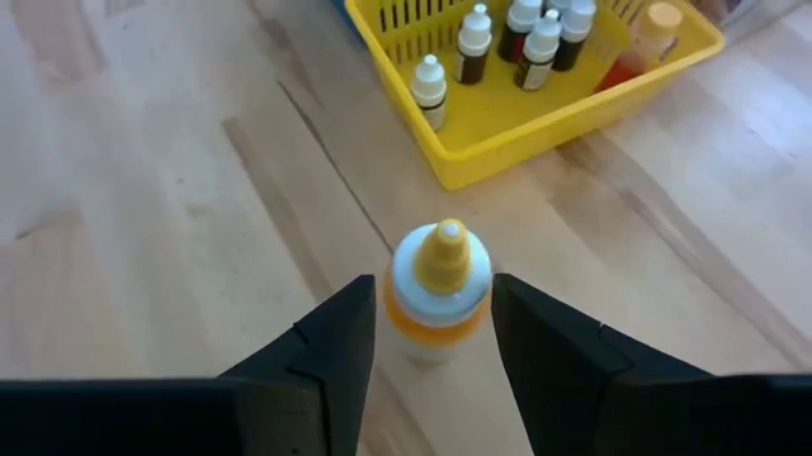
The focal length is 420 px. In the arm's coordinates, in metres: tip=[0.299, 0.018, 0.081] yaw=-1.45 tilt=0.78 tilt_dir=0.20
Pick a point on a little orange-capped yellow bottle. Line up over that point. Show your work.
Little orange-capped yellow bottle: at (438, 280)
Spot straight below the gripper: (443, 296)
Gap right in the picture ≈ -0.001 m
Gap up in the picture ≈ 0.001 m
Picture right, in the arm's axes = (cos(yaw), sin(yaw)) = (cos(-1.45), sin(-1.45)) = (0.121, -0.993)
Picture up, in the arm's axes = (-sin(yaw), cos(yaw)) = (0.993, 0.121)
Move = gap right * picture right + gap up * picture up = -0.001 * (0.121, -0.993) + 0.001 * (0.993, 0.121) = (0.001, 0.001) m
Target = tip + move = (0.299, 0.018) + (0.001, 0.001) = (0.300, 0.019) m
Distance to move = sqrt(0.001^2 + 0.001^2) = 0.001 m
Lined up before the move (within 0.02 m)? 0.001 < 0.02, so yes
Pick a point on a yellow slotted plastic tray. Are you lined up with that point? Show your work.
Yellow slotted plastic tray: at (509, 139)
Spot straight below the gripper: (443, 296)
Gap right in the picture ≈ 0.032 m
Gap up in the picture ≈ 0.078 m
Picture right, in the arm's axes = (cos(yaw), sin(yaw)) = (cos(-1.45), sin(-1.45)) = (0.121, -0.993)
Picture up, in the arm's axes = (-sin(yaw), cos(yaw)) = (0.993, 0.121)
Move = gap right * picture right + gap up * picture up = 0.032 * (0.121, -0.993) + 0.078 * (0.993, 0.121) = (0.081, -0.022) m
Target = tip + move = (0.299, 0.018) + (0.081, -0.022) = (0.380, -0.004) m
Distance to move = sqrt(0.081^2 + (-0.022)^2) = 0.084 m
Lined up (within 0.02 m)? 0.084 >= 0.02, so no
